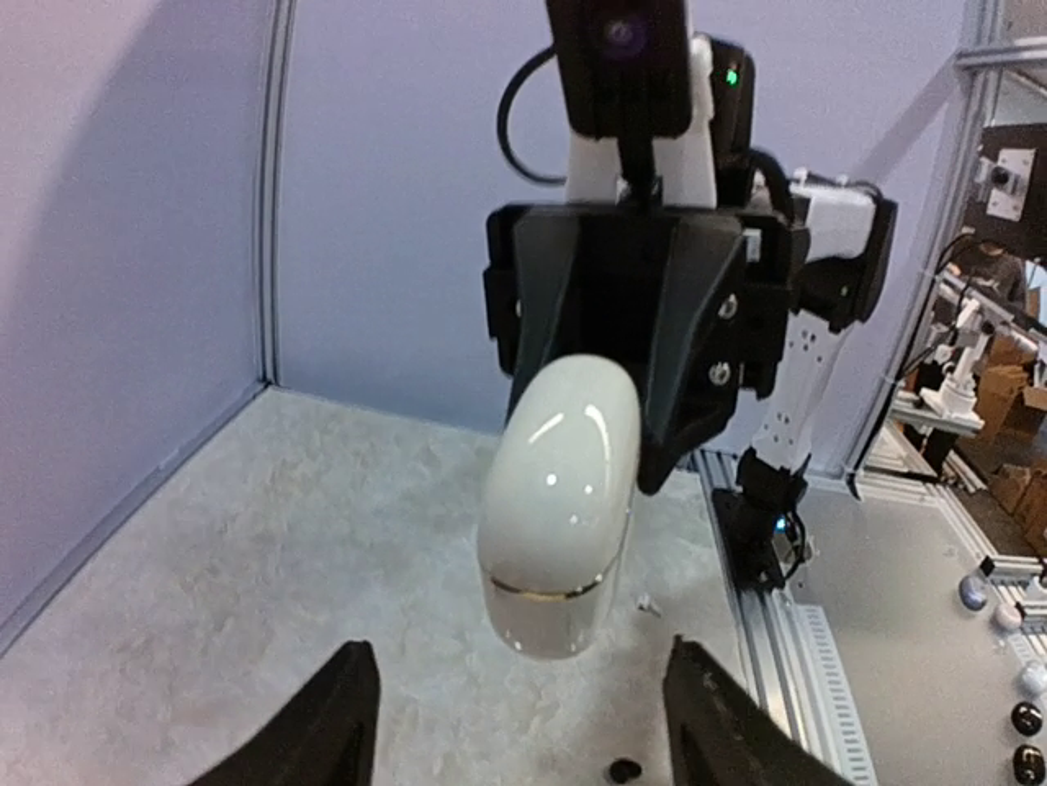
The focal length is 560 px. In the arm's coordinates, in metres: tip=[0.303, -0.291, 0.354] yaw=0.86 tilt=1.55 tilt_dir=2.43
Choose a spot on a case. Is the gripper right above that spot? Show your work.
Case: at (561, 500)
Where the gripper would land: (520, 673)
Error right in the image ≈ -0.002 m
Error up in the image ≈ -0.003 m
Image right, in the arm's axes = (cos(yaw), sin(yaw)) = (cos(0.86), sin(0.86)) = (0.652, 0.758)
Image up, in the arm's axes = (-sin(yaw), cos(yaw)) = (-0.758, 0.652)
Move = error right × image right + error up × image up = -0.002 × (0.652, 0.758) + (-0.003) × (-0.758, 0.652) = (0.001, -0.003) m
Target = tip + move = (0.303, -0.291) + (0.001, -0.003) = (0.304, -0.294) m
Length of the move = √(0.001² + (-0.003)²) = 0.003 m
Lined up (within 0.02 m)? 0.003 < 0.02, so yes
